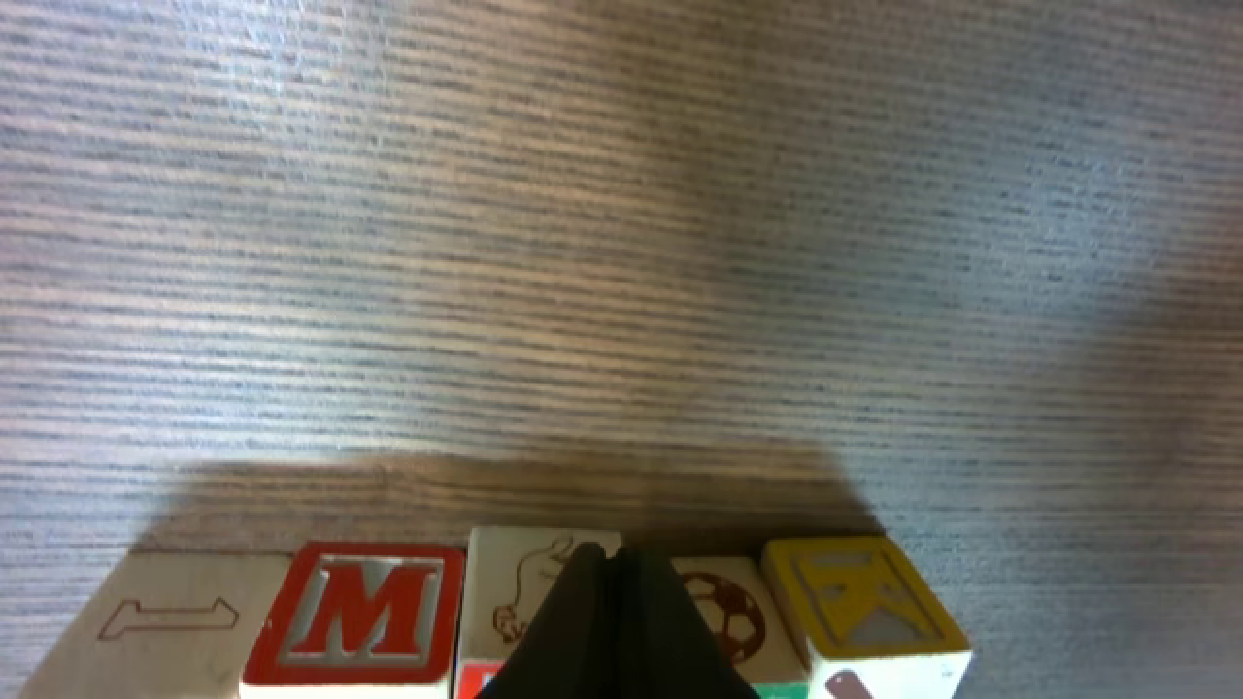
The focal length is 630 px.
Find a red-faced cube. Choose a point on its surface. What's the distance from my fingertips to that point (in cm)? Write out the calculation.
Where the fingertips would meet: pixel (616, 574), depth ≈ 9.5 cm
Red-faced cube: pixel (360, 630), depth ≈ 10.1 cm
Forward = object depth - fingertip depth = 10.1 - 9.5 = 0.6 cm
Right of the fingertips ≈ -4.1 cm
Down from the fingertips ≈ 1.1 cm
Total distance = sqrt(forward^2 + right^2 + down^2) = sqrt(0.6^2 + (-4.1)^2 + 1.1^2) = 4.3 cm
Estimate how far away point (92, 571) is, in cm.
11.4
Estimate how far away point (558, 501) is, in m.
0.121
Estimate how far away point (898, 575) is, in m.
0.124
